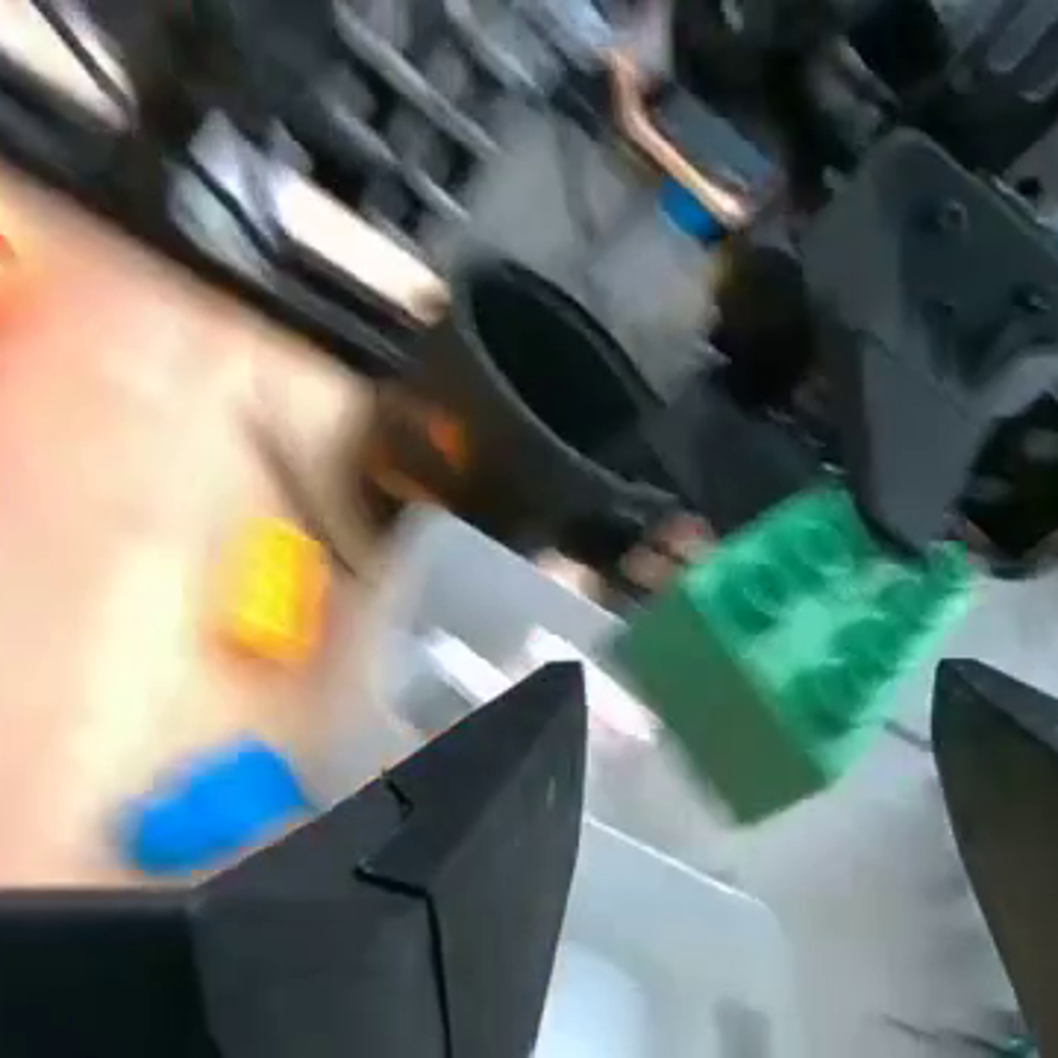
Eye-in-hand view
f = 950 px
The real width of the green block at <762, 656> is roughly 31 mm.
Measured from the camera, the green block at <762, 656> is 122 mm away.
